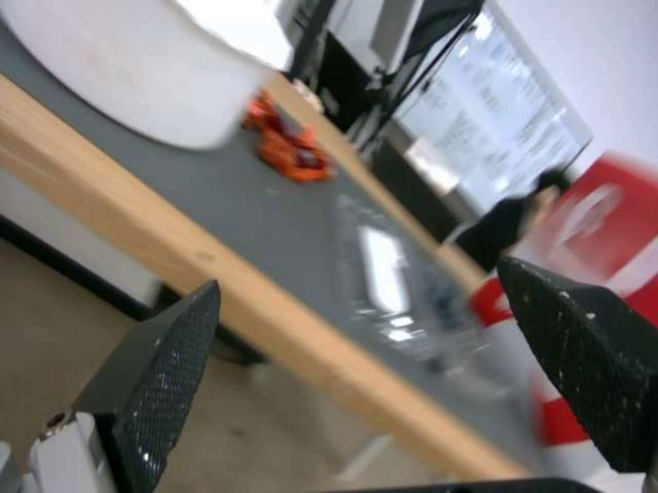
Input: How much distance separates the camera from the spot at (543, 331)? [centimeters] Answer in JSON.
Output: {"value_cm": 9.5}
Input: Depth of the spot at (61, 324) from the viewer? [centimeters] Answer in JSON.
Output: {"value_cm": 91.5}
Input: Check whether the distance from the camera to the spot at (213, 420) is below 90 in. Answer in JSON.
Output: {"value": true}
